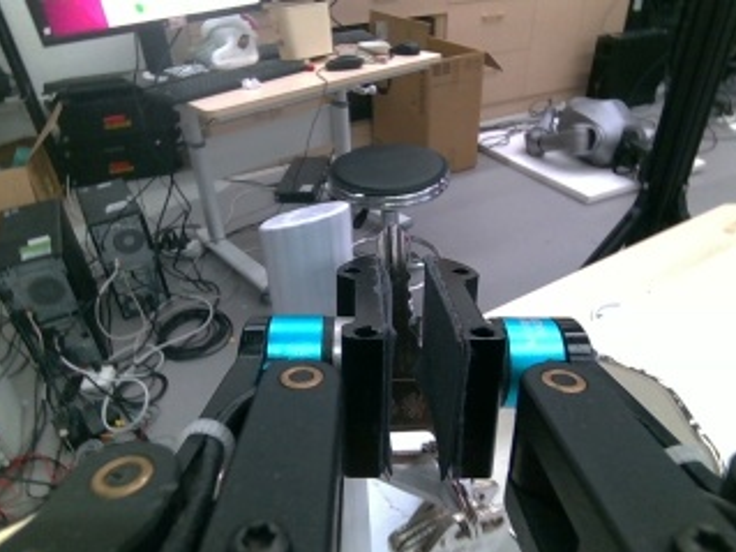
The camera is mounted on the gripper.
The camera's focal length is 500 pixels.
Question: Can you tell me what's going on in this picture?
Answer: A black robotic gripper is in the foreground of a cluttered workspace, with a desk, a round stool, a cardboard box and computer towers with tangled cables behind it.

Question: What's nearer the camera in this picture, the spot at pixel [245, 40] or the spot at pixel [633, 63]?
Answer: spot at pixel [245, 40]

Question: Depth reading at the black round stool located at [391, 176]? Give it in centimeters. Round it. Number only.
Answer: 127

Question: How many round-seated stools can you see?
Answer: Just one

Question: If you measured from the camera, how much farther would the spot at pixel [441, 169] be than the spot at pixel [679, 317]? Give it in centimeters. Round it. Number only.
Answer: 83

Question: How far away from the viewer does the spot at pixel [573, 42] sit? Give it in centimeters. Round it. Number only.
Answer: 317

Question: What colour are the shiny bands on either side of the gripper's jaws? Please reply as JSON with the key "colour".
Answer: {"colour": "bright blue"}

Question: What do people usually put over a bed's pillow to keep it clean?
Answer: A pillowcase

